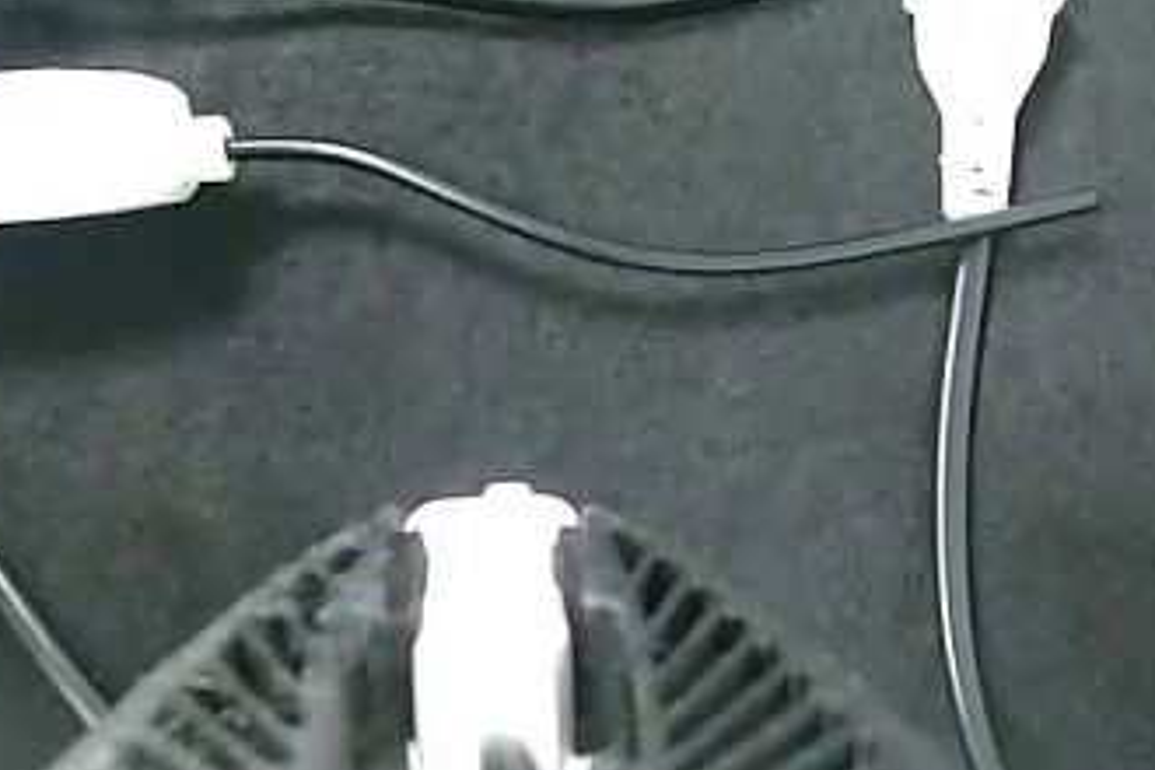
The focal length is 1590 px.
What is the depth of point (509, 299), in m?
0.241
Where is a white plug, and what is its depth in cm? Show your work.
Location: (488, 694)
Endpoints: (410, 664), (571, 657)
Size in the image = √((571 − 410)² + (664 − 657)²) = 161 px
True size ≈ 1.3 cm
Depth = focal length × true size ÷ size in the image = 1590 × 1.3 ÷ 161 = 12.8 cm
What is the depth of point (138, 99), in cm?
22.6
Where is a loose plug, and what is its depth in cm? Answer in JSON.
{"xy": [981, 33], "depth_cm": 24.2}
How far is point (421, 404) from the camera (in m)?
0.237
